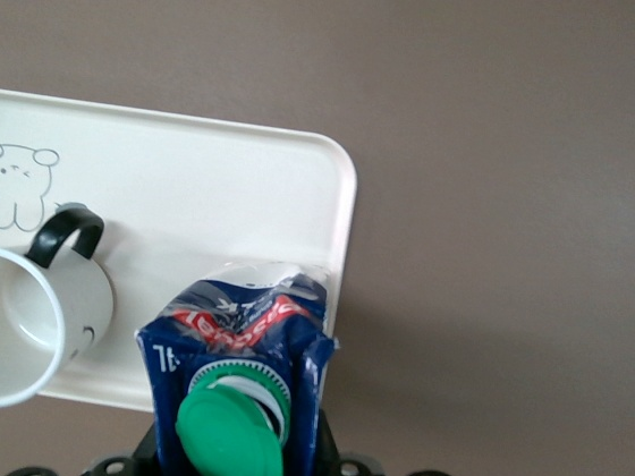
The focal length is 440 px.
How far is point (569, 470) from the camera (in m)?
0.34
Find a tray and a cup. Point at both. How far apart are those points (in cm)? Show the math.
Tray: pixel (195, 195), depth ≈ 32.0 cm
Cup: pixel (1, 316), depth ≈ 30.7 cm
Difference across the image ≈ 16.1 cm
Depth difference = 32.0 - 30.7 = 1.3 cm
Straight-line distance = √(difference across the image² + depth difference²) = √(16.1² + 1.3²) = 16.2 cm
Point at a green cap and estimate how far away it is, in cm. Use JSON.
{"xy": [228, 439], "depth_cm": 12.3}
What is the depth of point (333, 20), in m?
0.30
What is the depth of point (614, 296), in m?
0.32
